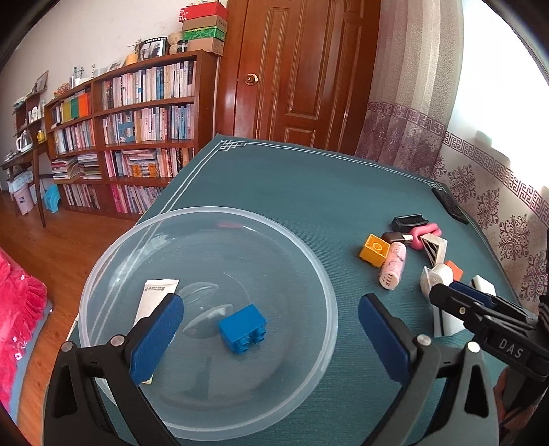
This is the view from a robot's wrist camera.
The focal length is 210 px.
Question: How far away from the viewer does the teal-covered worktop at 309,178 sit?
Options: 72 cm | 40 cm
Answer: 40 cm

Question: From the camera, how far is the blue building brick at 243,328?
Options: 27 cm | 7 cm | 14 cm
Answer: 14 cm

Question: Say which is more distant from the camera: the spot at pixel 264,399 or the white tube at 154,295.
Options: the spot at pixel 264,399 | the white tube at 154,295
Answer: the white tube at 154,295

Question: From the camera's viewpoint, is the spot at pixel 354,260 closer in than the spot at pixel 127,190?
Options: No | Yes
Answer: Yes

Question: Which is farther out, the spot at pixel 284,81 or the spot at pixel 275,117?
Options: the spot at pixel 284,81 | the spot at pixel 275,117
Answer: the spot at pixel 275,117

